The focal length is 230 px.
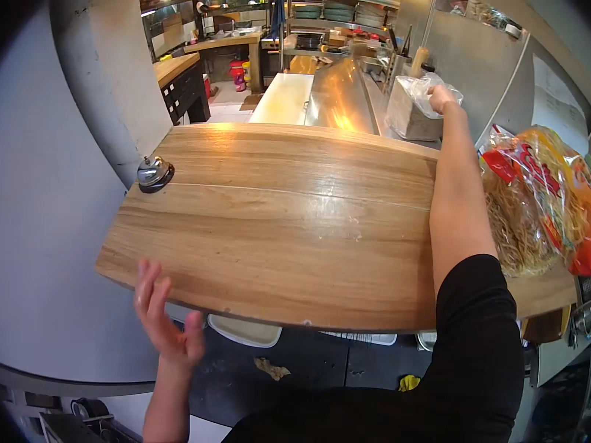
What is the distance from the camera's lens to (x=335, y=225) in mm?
330

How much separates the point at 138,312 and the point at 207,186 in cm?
24.6

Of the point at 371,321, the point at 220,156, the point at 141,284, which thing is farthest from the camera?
the point at 220,156

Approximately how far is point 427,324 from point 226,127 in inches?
20.92

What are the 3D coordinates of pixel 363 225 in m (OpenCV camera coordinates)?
(0.102, 0.005, 0.330)

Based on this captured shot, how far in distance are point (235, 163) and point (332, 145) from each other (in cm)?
19.3

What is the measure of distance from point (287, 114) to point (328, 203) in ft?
3.29

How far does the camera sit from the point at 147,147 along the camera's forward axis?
1.353 ft

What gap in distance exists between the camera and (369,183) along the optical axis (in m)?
0.38

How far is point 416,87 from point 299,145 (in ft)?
1.15

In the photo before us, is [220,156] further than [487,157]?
Yes

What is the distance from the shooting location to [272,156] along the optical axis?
0.41m

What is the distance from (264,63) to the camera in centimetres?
258.7

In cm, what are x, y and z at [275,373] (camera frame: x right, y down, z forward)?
(-6.7, 46.3, 58.1)

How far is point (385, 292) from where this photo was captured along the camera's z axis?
27.3 cm

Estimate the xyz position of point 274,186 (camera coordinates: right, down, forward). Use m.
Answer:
(-0.034, -0.058, 0.369)

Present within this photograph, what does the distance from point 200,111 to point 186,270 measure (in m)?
2.79

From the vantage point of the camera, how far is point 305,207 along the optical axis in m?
0.35

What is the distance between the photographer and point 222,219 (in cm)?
33.9

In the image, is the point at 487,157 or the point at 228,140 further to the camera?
the point at 228,140

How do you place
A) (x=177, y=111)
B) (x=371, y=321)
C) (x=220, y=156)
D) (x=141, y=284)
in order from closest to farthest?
(x=141, y=284)
(x=371, y=321)
(x=220, y=156)
(x=177, y=111)

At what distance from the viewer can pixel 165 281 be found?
0.19 metres

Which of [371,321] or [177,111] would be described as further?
[177,111]
